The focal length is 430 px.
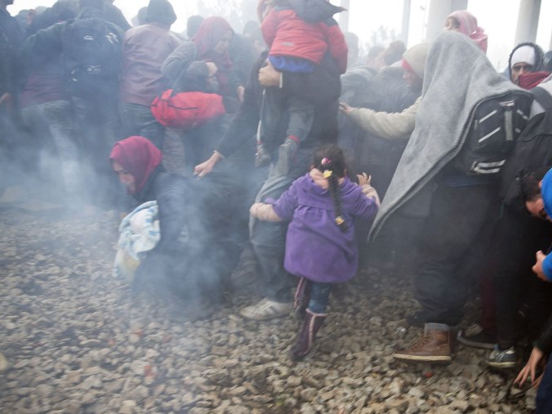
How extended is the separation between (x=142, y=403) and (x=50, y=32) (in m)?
4.81

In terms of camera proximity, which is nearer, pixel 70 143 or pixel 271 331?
pixel 271 331

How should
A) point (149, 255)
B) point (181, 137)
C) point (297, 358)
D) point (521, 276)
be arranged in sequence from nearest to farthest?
1. point (521, 276)
2. point (297, 358)
3. point (149, 255)
4. point (181, 137)

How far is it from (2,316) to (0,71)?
3655 mm

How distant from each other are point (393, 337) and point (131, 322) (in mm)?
2207

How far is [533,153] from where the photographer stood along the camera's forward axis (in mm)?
2455

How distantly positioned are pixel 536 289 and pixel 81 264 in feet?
14.0

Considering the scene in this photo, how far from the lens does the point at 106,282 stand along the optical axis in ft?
14.5

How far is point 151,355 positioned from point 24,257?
2404 mm

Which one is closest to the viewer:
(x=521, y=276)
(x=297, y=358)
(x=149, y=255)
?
(x=521, y=276)

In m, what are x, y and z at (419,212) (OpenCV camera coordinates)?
(0.98, 0.04, 2.97)

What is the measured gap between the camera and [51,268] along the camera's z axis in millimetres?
4603

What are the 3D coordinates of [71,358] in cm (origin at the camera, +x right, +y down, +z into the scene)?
(-151, 112, 321)

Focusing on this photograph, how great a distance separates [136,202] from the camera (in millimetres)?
5163

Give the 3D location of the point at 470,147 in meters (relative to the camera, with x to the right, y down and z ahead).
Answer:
(1.20, -0.37, 2.66)

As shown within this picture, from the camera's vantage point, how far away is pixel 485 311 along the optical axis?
306cm

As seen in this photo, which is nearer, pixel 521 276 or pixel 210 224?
pixel 521 276

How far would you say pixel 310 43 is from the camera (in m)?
3.42

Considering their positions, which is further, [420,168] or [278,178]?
[278,178]

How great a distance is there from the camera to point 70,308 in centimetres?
391

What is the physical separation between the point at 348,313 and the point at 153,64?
3.87 metres

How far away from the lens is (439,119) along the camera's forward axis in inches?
110

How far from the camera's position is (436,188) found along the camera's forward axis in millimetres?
2988
